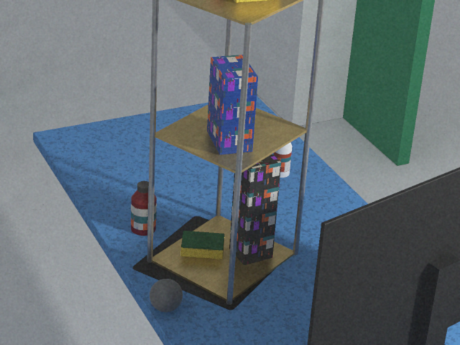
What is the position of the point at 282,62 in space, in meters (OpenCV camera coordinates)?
(0.220, -0.457, 4.731)

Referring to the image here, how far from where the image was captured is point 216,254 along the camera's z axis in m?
2.430

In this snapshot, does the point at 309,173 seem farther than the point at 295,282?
Yes

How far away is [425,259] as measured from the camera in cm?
198.0

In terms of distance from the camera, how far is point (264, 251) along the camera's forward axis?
2.431m

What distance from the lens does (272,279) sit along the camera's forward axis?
2396 millimetres

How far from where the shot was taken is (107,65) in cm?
518.2

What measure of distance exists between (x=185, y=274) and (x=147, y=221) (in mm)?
175

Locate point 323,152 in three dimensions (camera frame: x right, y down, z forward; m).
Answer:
(0.381, -0.083, 4.607)

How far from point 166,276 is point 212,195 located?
0.341 metres

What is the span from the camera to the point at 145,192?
246.4 cm

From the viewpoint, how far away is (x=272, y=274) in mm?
2409

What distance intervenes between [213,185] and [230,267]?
0.467 m

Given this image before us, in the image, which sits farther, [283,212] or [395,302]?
[283,212]

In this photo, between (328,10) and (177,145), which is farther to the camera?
(328,10)

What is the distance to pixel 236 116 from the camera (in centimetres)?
217.3

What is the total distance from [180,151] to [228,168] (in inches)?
26.68

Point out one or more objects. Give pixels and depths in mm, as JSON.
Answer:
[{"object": "box", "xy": [257, 210], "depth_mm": 2363}, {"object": "bottle", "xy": [141, 210], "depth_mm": 2472}]
